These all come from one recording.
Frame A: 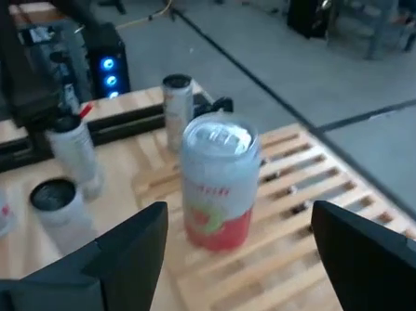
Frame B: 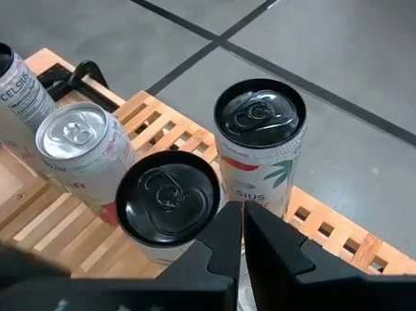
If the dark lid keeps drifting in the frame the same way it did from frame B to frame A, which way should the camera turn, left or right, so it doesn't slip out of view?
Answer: Left
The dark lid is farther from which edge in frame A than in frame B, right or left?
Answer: Right
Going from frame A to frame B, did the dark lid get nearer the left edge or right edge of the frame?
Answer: Right edge
